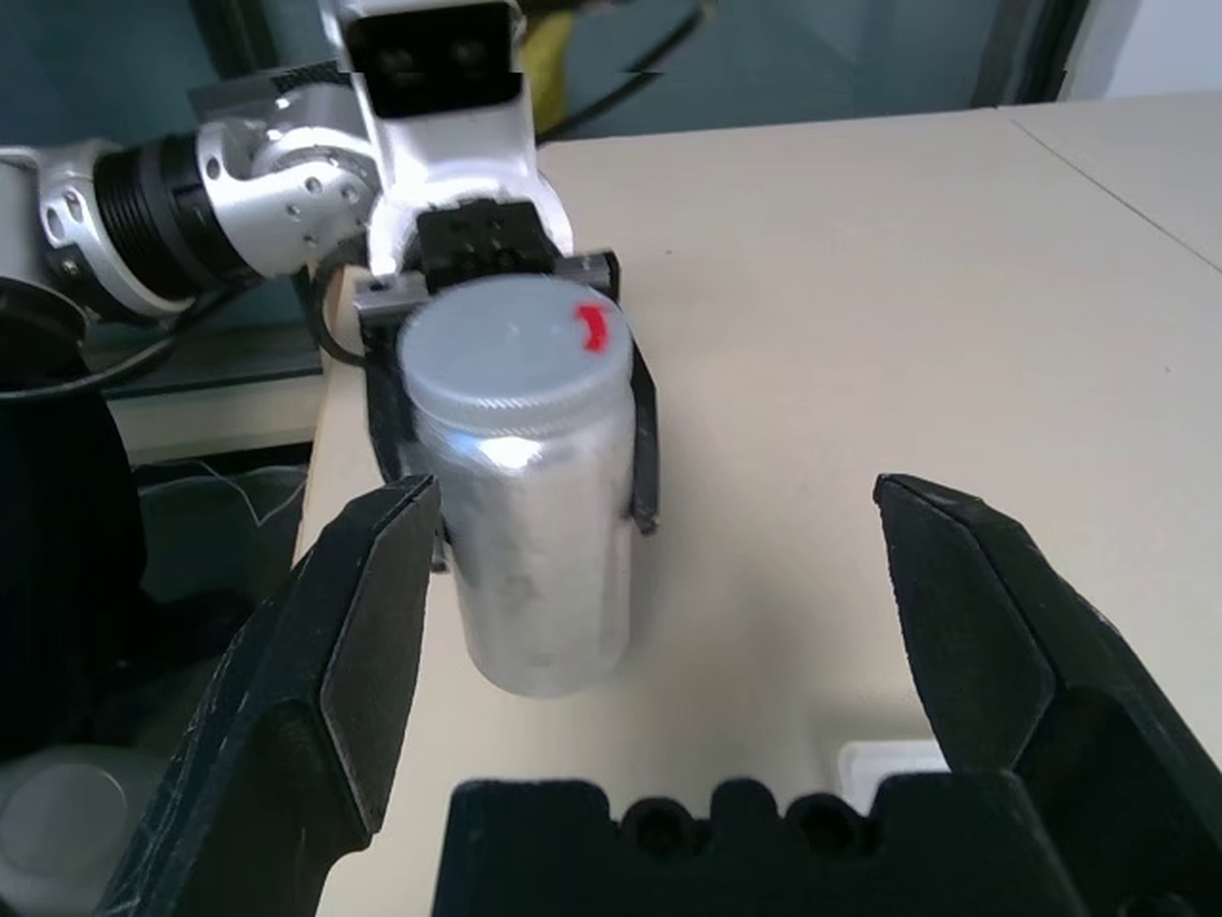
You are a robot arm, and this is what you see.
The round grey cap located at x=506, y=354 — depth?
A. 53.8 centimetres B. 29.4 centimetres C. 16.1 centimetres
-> C. 16.1 centimetres
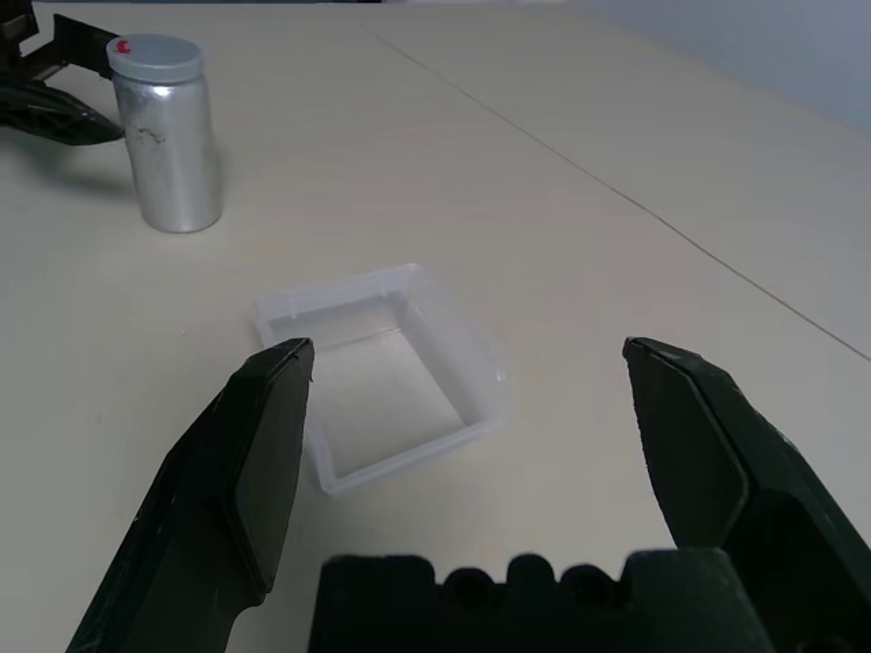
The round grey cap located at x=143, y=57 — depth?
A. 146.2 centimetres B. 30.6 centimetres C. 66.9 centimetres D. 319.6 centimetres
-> B. 30.6 centimetres
